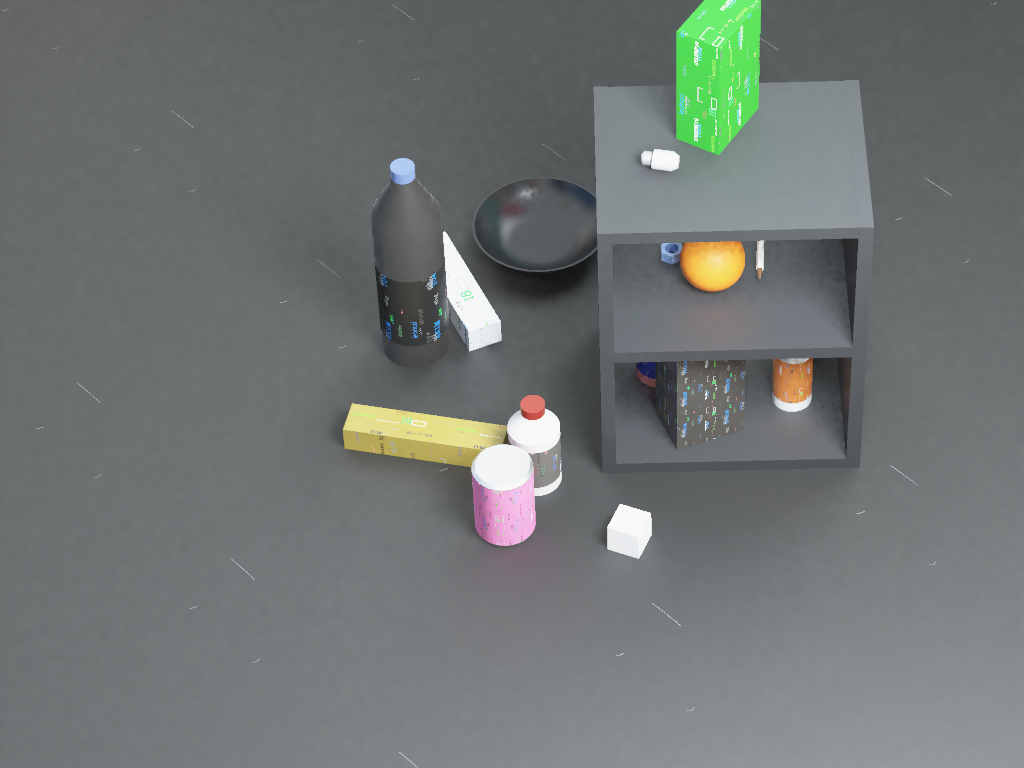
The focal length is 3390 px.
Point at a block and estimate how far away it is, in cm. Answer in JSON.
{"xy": [629, 531], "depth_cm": 407.5}
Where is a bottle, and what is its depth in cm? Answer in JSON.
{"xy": [410, 270], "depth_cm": 419.9}
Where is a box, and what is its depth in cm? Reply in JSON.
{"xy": [717, 72], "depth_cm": 388.1}
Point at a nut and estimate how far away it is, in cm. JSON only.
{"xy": [671, 256], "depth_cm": 412.4}
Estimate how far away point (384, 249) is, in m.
4.186
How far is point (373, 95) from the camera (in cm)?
468.4
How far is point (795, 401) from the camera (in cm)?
421.6
